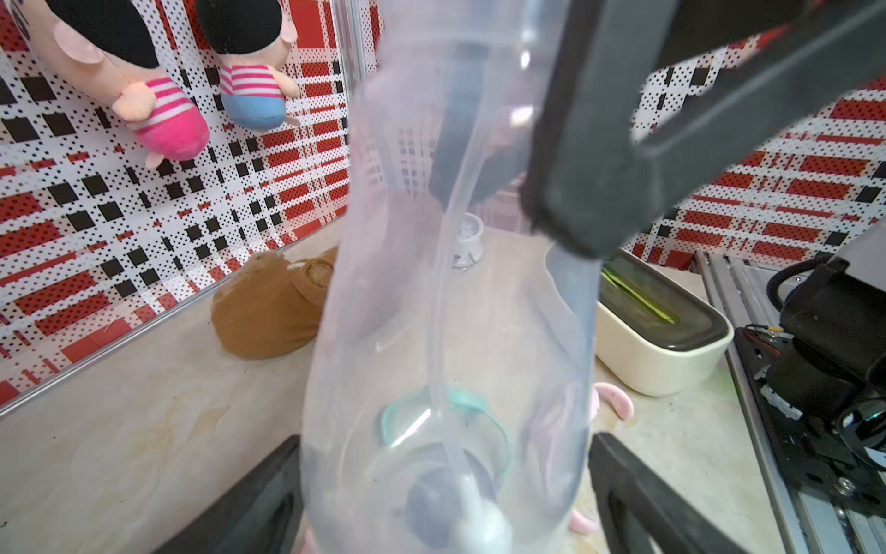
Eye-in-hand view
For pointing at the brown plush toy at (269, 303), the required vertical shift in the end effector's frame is down.
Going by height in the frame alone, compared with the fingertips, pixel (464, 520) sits lower.
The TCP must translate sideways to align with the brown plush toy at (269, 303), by 0.200 m to the left.
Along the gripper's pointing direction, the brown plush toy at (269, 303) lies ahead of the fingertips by 0.236 m.
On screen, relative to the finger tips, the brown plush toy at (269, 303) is higher.
